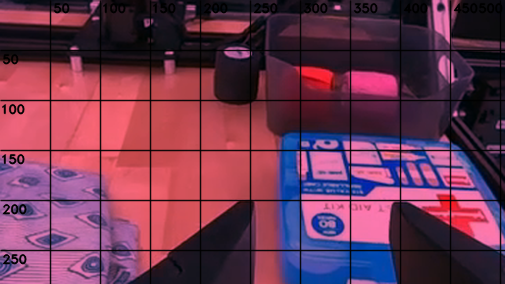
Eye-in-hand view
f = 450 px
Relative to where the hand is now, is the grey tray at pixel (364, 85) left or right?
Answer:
Right.
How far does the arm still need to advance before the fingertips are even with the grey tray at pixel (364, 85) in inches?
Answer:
13.4 inches.
